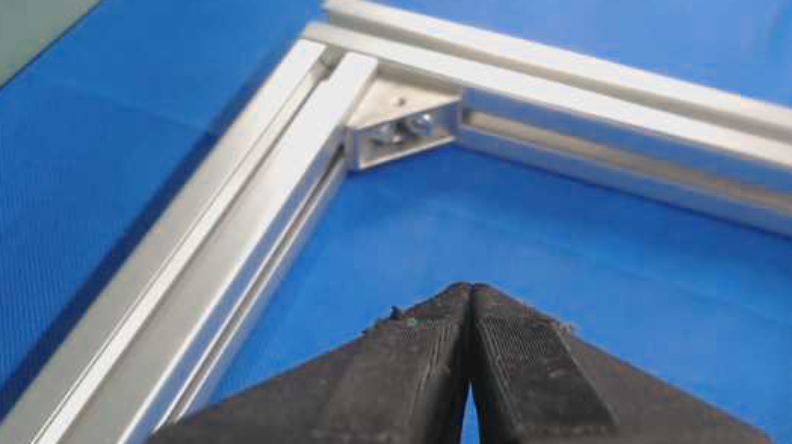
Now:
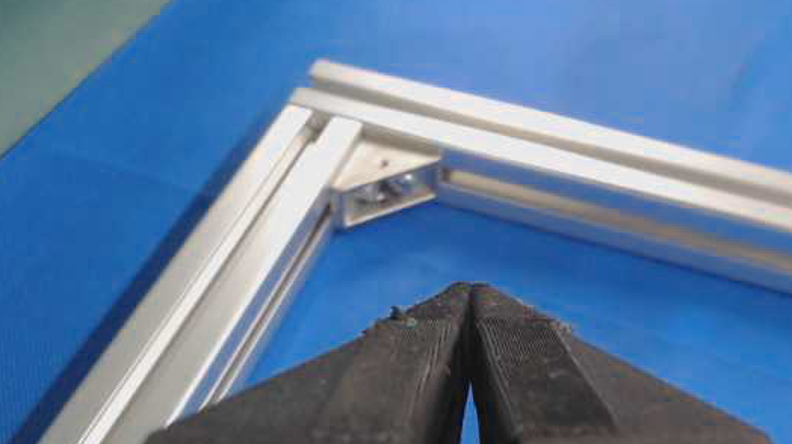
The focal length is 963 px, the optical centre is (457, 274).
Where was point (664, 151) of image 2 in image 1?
[691, 94]
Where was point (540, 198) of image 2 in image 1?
[561, 141]
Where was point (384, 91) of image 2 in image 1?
[400, 27]
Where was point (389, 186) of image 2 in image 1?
[405, 126]
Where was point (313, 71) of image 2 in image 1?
[327, 5]
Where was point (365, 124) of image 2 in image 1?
[381, 61]
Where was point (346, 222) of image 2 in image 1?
[360, 164]
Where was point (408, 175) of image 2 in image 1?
[426, 115]
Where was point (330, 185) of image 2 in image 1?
[343, 123]
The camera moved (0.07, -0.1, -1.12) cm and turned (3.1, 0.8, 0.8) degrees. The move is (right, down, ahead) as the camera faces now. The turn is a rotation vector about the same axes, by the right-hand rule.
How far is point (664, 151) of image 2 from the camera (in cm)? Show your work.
Match in image 1: (691, 94)
Lens distortion: small
Corrected for the turn = (691, 94) rotated by (-3.1, -0.8, -0.8) degrees = (673, 145)
Parallax in x = 673 - 664 = 9 px, too small to triangulate
Depth ~ 33.1 cm
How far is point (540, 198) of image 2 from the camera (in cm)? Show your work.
Match in image 1: (561, 141)
Lens distortion: small
Corrected for the turn = (561, 141) rotated by (-3.1, -0.8, -0.8) degrees = (545, 193)
Parallax in x = 545 - 540 = 5 px, too small to triangulate
Depth ~ 33.2 cm
